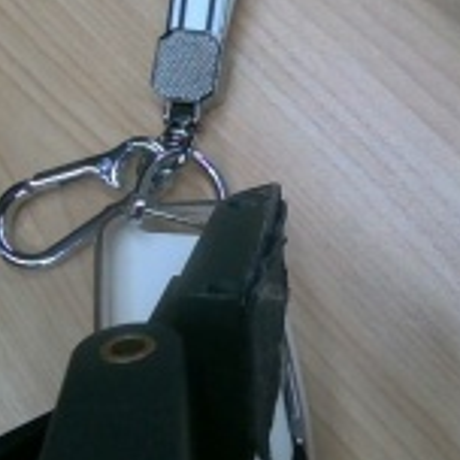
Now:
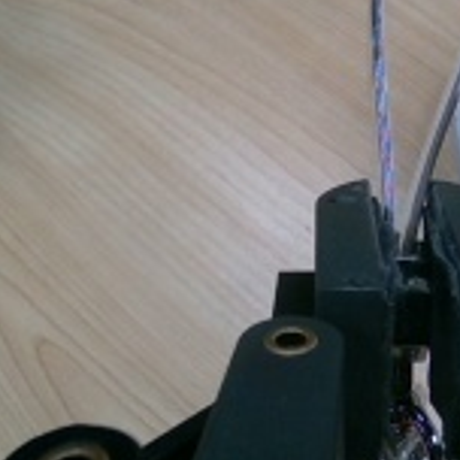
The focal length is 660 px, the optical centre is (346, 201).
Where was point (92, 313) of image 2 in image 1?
[12, 0]
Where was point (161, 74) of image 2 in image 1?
out of view
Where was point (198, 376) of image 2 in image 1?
[144, 87]
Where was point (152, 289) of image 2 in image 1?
out of view
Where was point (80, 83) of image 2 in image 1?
out of view
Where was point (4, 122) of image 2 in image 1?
out of view
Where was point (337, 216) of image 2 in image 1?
on the gripper
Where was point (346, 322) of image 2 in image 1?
on the gripper
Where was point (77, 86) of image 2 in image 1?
out of view
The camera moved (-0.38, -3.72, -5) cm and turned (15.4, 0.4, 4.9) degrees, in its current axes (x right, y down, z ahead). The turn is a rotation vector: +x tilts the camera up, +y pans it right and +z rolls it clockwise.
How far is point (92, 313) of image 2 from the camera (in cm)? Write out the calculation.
Match in image 1: (12, 0)
Lens distortion: small
With the camera's turn undone = (12, 0) rotated by (-15.4, -0.4, -4.9) degrees = (11, 211)
Parallax in y = 211 - 313 = -102 px
Pixels from centre = 211 - 201 = 10 px
Depth = (focal length * move down - pixels from centre * move ahead) / parallax = (660 * (-3.72) - 10 * (-5)) / (-102) = (-2455.2 - (-50)) / (-102) = -2405.2 / (-102) = 23.6 cm
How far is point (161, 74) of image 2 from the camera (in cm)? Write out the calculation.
Match in image 1: out of view, so can't triangulate
Depth by eye: about 29.5 cm
